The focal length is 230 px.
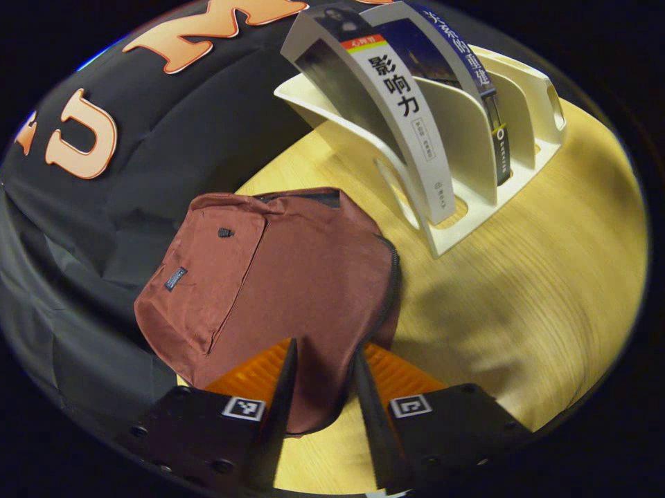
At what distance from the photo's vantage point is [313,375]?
5.60 inches

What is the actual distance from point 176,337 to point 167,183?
42.9 cm

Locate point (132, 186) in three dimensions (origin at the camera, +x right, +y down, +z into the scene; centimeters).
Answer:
(-49.5, -18.6, 36.5)

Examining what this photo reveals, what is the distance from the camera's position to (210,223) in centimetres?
29.8

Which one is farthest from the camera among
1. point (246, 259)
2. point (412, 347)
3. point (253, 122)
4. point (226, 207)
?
point (253, 122)

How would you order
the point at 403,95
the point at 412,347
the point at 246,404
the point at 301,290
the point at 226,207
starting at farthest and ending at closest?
the point at 226,207 > the point at 301,290 > the point at 412,347 > the point at 403,95 > the point at 246,404

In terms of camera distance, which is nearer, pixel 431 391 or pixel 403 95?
pixel 431 391

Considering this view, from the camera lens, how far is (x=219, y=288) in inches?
9.44

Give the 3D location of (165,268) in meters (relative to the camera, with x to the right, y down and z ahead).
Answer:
(-0.290, 0.038, 0.305)

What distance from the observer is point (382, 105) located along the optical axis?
0.362ft

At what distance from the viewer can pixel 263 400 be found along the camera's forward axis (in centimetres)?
7.0

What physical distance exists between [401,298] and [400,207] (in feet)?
0.30

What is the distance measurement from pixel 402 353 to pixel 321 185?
303 mm

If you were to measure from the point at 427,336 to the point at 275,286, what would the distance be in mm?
148

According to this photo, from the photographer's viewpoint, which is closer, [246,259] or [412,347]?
[412,347]

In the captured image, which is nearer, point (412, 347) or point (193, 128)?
point (412, 347)

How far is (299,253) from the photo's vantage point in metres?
0.21

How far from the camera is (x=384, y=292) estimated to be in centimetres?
16.2

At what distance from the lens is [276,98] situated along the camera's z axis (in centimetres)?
38.1

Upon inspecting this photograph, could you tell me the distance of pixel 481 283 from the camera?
0.15 meters

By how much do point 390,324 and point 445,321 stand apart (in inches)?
1.84

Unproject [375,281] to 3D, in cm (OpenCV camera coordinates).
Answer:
(3.4, 2.9, 16.8)

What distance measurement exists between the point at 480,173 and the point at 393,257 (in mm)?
125
